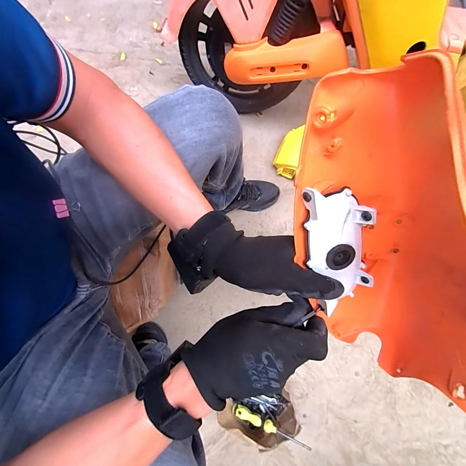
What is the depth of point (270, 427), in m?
0.58
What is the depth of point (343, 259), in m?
0.21
